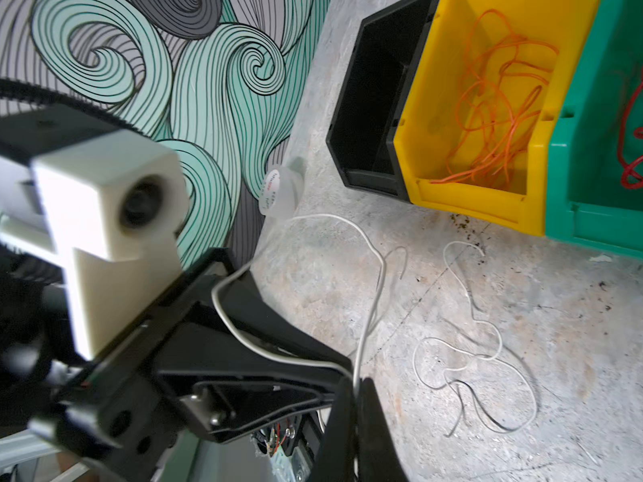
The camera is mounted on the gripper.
Which has the lower depth value, the surface at (x=410, y=440) or the surface at (x=209, y=407)?
Answer:
the surface at (x=209, y=407)
How much distance separates the camera from the surface at (x=613, y=186)? Use millimeters.
Answer:
155 mm
Please compare the surface at (x=601, y=458) and the surface at (x=128, y=139) and say which is nearer to the camera.
Answer:
the surface at (x=128, y=139)
Camera-to-surface at (x=222, y=64) range? Use millimeters.
Answer:
587 mm
Say how far the surface at (x=222, y=64) is from the surface at (x=209, y=407). Use millimeters.
Answer:
630 mm
What's the camera depth reading for the surface at (x=379, y=90)? Use millimeters.
Answer:
339 mm
Let me check the distance from the surface at (x=613, y=186) to the surface at (x=128, y=139). Use millimeters.
Answer:
261 mm
